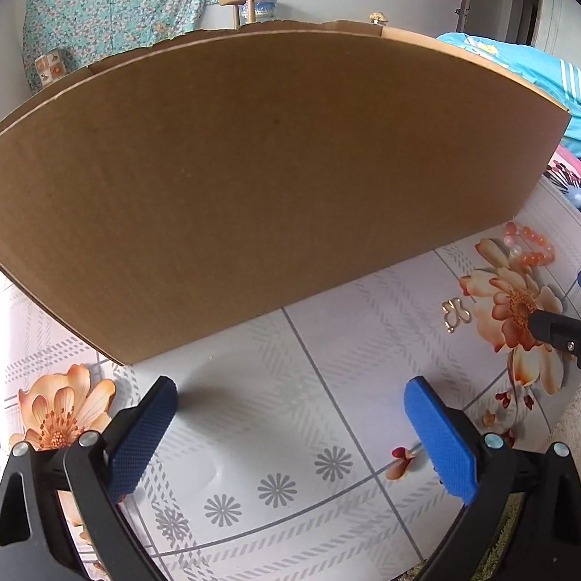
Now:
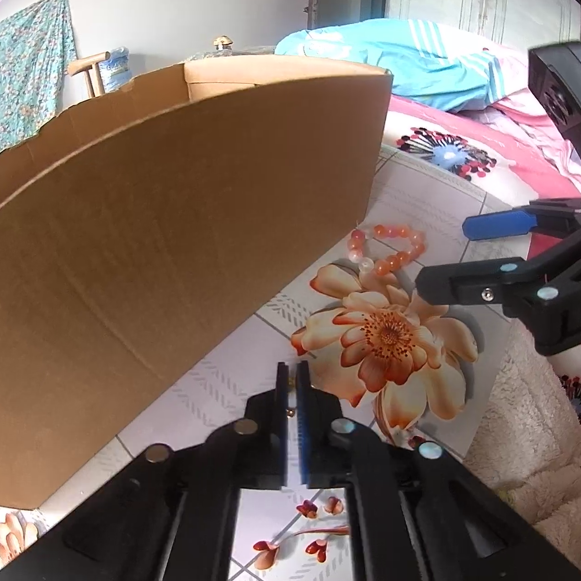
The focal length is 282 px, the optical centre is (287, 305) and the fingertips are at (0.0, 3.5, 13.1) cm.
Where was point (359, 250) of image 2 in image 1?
[512, 237]
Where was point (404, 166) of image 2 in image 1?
[545, 190]
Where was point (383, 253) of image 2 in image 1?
[526, 248]
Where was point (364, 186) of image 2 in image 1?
[522, 191]
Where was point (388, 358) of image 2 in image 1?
[521, 326]
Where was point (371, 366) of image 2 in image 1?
[510, 327]
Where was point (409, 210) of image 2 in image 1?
[545, 227]
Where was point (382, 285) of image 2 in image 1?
[523, 272]
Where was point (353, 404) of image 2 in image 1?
[495, 349]
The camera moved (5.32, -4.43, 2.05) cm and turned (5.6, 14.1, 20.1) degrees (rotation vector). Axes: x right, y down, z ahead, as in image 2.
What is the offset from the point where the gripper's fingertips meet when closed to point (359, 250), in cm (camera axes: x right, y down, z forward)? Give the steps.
Match in image 1: (512, 237)
Lens distortion: too large to triangulate
Depth by eye ≈ 17.0 cm
Right of the camera ≈ 4.5 cm
Down from the camera ≈ -3.4 cm
Offset = (right, down, depth) − fingertips = (4.5, -3.4, 17.0) − (0.0, 3.5, 13.1) = (4.5, -6.9, 3.9) cm
Between the fingers? no
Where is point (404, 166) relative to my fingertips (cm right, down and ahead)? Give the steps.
Match in image 1: (545, 190)
Lens distortion: too large to triangulate
Depth by eye ≈ 22.5 cm
Right of the camera ≈ 10.9 cm
Down from the camera ≈ -13.0 cm
Offset = (right, down, depth) − fingertips = (10.9, -13.0, 22.5) − (0.0, 3.5, 13.1) = (10.9, -16.5, 9.4) cm
Between the fingers? no
